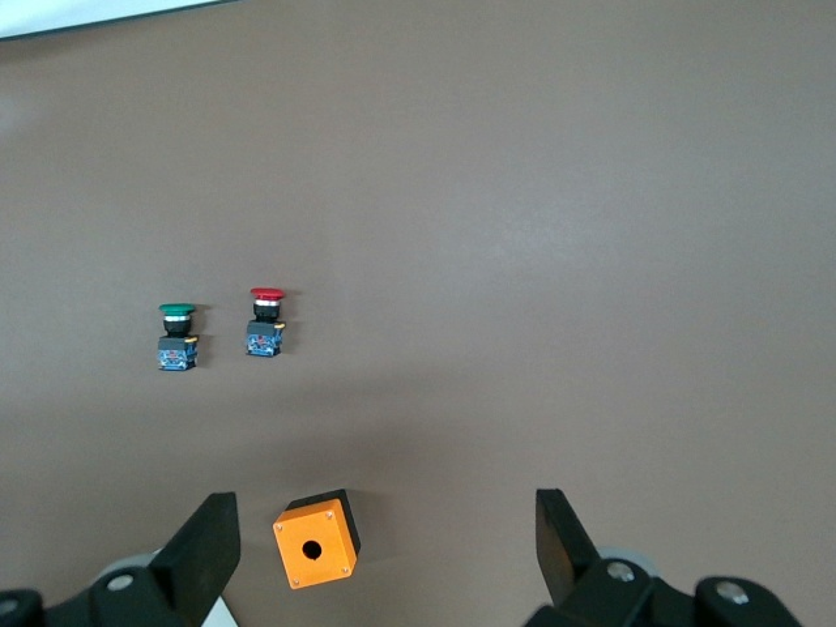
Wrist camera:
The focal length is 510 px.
would the orange box seen at (318, 538) be more than 40 millimeters across Yes
Where along the depth axis is the red cap seen at (263, 293), counting from the camera in mm? About 590 millimeters
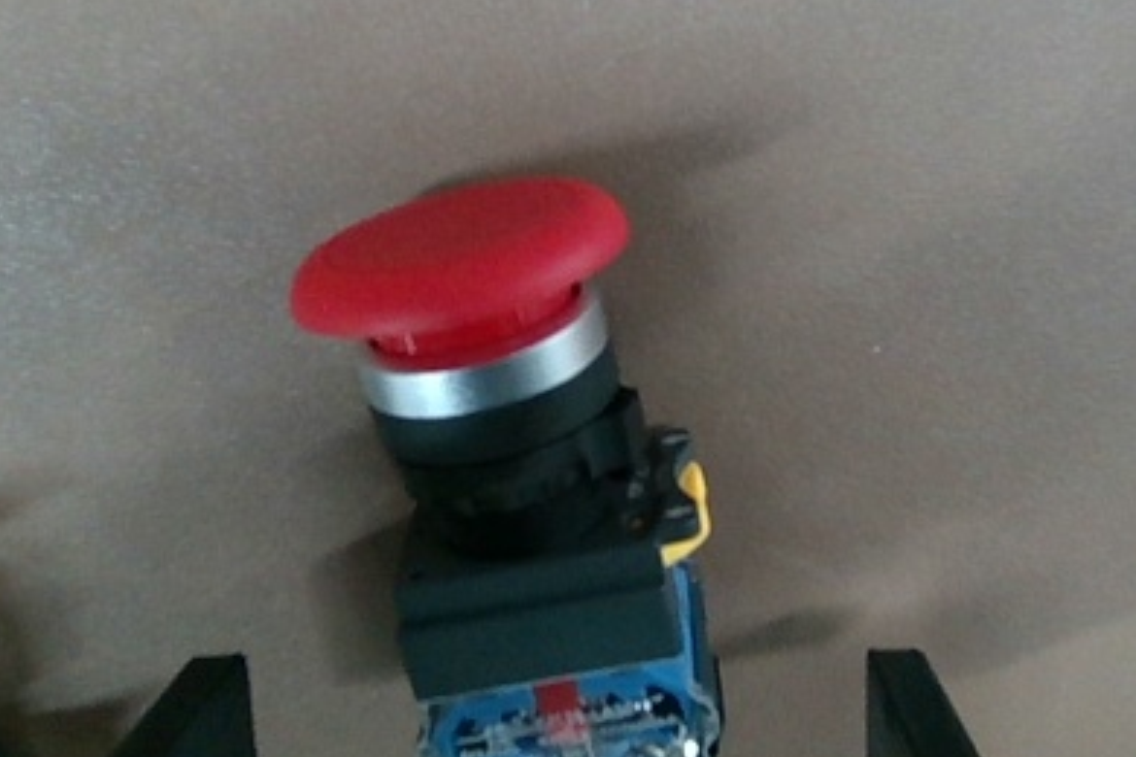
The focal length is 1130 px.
Where along the depth axis is the red cap seen at (467, 272), counting from the camera in mm? About 127 millimeters
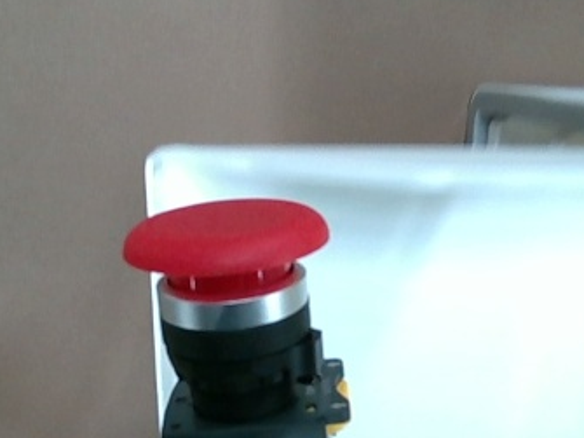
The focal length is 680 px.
Where along the depth axis is the red cap seen at (220, 248), counting from the camera in mm? About 123 millimeters
